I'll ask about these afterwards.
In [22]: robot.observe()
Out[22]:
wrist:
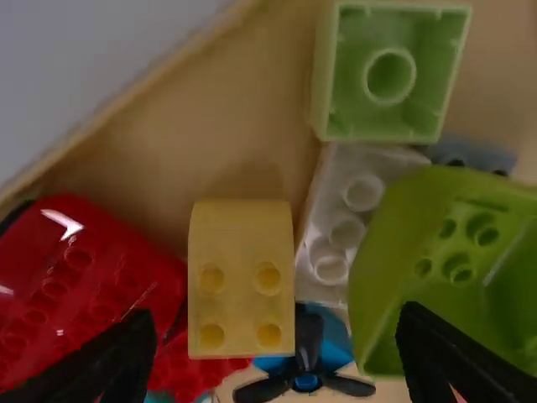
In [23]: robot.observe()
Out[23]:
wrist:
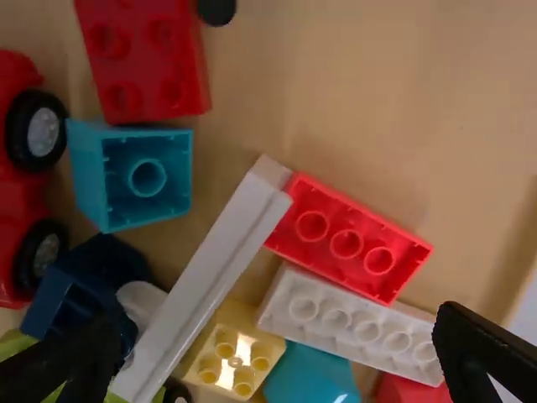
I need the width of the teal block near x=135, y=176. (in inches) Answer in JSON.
{"result_in": 1.6}
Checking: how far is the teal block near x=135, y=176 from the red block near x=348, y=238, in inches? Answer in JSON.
{"result_in": 3.3}
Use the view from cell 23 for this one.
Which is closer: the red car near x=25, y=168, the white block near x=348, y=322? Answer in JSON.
{"result": "red car"}
